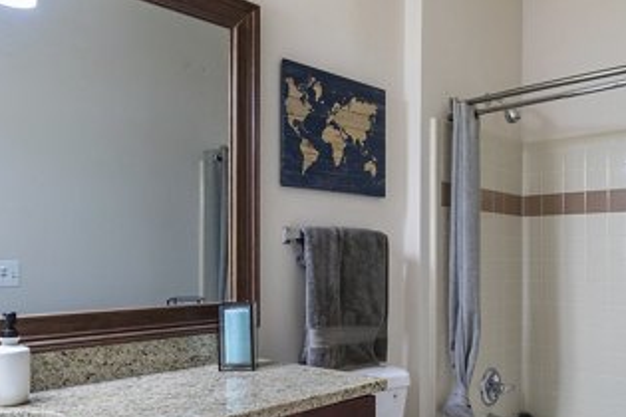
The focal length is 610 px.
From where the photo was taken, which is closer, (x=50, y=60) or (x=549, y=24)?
(x=50, y=60)

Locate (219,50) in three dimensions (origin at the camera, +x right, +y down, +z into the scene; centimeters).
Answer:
(-27, -45, 184)

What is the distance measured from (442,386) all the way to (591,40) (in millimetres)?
1705

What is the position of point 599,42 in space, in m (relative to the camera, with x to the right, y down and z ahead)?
(1.29, -0.74, 2.77)

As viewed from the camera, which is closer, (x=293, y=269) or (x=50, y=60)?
(x=50, y=60)

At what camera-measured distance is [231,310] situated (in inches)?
64.2

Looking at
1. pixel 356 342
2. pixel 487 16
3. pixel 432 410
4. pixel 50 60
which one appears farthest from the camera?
pixel 487 16

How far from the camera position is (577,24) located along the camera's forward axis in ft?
9.33

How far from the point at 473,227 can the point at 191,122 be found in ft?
3.81

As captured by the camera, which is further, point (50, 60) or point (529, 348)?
point (529, 348)

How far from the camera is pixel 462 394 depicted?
2282mm

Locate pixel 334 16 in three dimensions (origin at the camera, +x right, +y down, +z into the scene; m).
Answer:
(0.08, -0.66, 2.18)

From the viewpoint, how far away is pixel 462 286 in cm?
232

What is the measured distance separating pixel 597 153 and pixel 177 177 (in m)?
1.93

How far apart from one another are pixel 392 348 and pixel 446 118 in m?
0.95

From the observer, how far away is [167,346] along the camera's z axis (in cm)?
162

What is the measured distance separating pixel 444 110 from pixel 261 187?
0.97m

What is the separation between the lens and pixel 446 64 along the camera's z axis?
252cm

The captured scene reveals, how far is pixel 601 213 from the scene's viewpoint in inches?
105

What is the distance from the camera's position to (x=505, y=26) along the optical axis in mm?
2915

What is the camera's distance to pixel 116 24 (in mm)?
1646

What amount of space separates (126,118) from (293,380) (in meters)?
0.81

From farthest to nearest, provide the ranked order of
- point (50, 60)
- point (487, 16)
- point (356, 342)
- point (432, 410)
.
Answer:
point (487, 16), point (432, 410), point (356, 342), point (50, 60)
